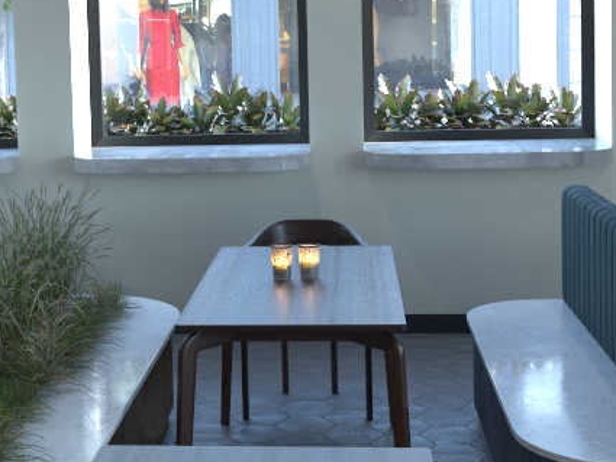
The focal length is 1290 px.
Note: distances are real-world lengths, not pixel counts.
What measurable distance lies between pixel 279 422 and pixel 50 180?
228 centimetres

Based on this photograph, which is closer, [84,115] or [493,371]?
[493,371]

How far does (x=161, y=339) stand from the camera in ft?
16.3

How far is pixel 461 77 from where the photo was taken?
24.2 feet

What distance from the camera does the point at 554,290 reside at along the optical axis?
7.04 meters

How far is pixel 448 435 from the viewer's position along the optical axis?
532cm

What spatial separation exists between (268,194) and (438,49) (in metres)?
1.32

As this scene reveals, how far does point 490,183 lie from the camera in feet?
22.8

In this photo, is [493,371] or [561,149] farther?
[561,149]

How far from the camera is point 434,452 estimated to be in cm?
511

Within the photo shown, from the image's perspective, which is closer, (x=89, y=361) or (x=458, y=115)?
(x=89, y=361)

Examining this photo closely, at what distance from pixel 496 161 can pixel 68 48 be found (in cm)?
237

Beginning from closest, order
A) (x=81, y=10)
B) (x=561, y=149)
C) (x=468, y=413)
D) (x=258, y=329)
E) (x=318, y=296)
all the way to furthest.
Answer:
(x=258, y=329)
(x=318, y=296)
(x=468, y=413)
(x=561, y=149)
(x=81, y=10)

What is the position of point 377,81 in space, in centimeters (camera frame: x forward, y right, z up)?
(740, 40, 86)

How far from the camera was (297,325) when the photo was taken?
154 inches

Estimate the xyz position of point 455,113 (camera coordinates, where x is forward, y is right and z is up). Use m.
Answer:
(7.41, 0.84, 0.67)

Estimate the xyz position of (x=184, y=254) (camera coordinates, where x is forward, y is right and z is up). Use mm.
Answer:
(7079, -679, -127)

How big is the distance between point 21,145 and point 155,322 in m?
2.18

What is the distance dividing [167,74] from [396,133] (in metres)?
1.37

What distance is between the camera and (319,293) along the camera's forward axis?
4.39 meters

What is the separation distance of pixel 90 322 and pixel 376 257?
1.13m

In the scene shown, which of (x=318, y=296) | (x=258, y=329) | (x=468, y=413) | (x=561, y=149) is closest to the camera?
(x=258, y=329)

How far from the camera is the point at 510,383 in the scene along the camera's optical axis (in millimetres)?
4401
